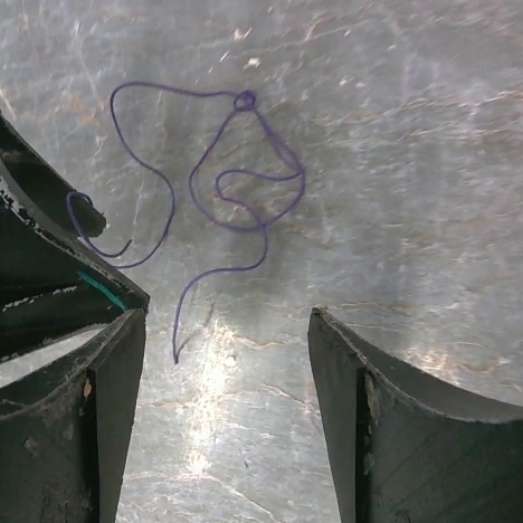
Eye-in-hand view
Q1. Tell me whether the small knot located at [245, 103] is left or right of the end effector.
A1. Right.

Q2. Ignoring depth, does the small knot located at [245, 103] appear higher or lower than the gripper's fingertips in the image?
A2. Higher.

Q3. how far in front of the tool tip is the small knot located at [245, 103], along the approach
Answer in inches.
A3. 7.7 inches.

